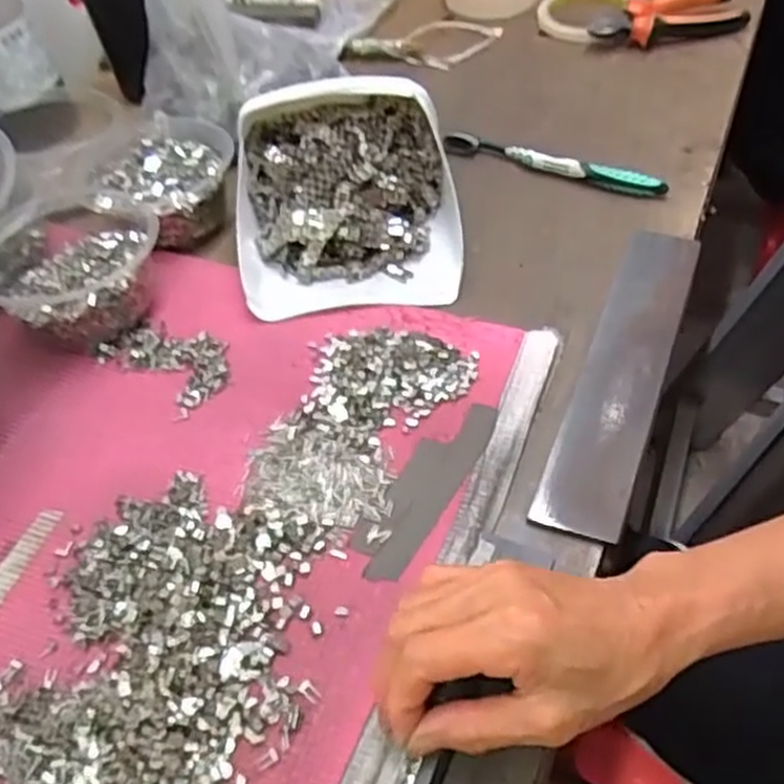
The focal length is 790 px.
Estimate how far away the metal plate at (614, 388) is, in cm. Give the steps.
Edges: (670, 234), (570, 535)
Real span: about 19.7 cm
Apparent span = sqrt((670 - 570)^2 + (535 - 234)^2) = 317 px
Distance = focal length * real span / apparent span = 790 * 19.7 / 317 = 49.1 cm
